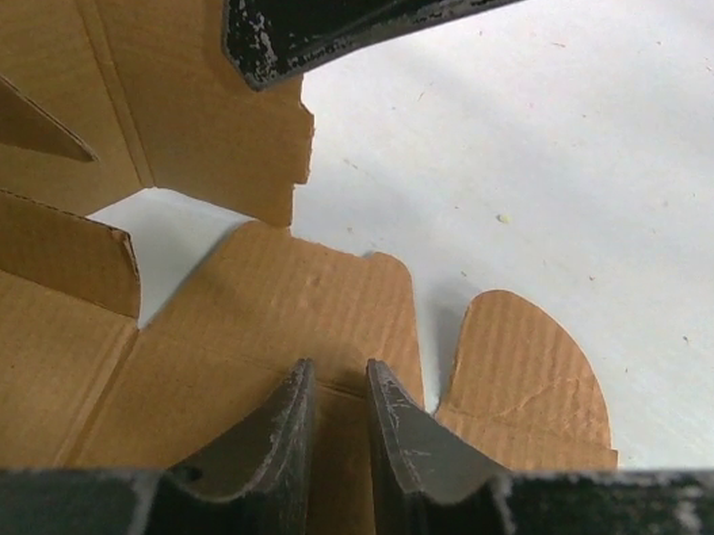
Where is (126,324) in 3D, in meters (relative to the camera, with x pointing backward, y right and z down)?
(-0.147, -0.065, 0.016)

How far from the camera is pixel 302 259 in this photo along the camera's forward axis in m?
0.16

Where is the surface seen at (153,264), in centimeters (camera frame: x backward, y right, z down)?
(-15.9, -6.2, 0.0)

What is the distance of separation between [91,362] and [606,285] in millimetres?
156

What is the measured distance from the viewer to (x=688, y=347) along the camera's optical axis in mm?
160

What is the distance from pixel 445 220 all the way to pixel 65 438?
12.9 centimetres

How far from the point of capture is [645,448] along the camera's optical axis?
0.473 feet

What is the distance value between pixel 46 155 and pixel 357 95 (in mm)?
111

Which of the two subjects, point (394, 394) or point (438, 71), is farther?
point (438, 71)

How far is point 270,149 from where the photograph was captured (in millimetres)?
142

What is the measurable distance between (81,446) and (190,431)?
1.08 inches

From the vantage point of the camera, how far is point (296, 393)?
0.357 feet

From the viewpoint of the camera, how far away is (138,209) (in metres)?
0.17

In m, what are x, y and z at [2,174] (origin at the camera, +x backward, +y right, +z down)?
(-0.137, -0.094, -0.025)

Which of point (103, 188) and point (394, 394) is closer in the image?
point (394, 394)

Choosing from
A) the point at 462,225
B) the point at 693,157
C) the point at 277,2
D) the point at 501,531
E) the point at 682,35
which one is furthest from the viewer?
the point at 682,35

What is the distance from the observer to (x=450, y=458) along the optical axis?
3.01 inches

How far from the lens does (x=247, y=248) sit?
163 millimetres

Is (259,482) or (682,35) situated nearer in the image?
(259,482)

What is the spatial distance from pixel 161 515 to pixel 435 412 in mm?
115

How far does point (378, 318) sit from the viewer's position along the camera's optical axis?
15.4 cm

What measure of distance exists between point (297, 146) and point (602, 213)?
0.361 ft

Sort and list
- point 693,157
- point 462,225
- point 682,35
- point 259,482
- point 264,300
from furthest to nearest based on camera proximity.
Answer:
point 682,35
point 693,157
point 462,225
point 264,300
point 259,482
